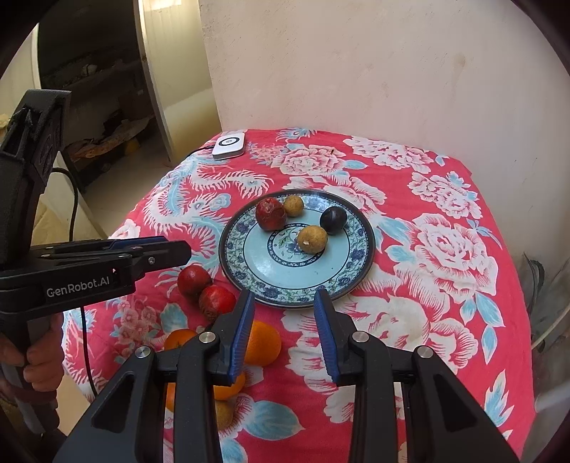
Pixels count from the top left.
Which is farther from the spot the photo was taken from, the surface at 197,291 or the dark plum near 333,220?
The dark plum near 333,220.

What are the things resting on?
They are on a table covered with a red, white and blue floral cloth.

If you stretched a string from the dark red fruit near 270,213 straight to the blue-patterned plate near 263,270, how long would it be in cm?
Around 5.6 centimeters.

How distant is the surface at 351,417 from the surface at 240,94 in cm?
Around 54.4 centimeters.

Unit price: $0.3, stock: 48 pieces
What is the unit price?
$0.3

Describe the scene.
A black gripper reaches in from the left and the bottom over a table with a floral cloth. A round plate holds several round fruit-like items, and more red and orange ones lie on the cloth beside it. A small white device sits near the back edge, with a pale wall and a doorway behind.

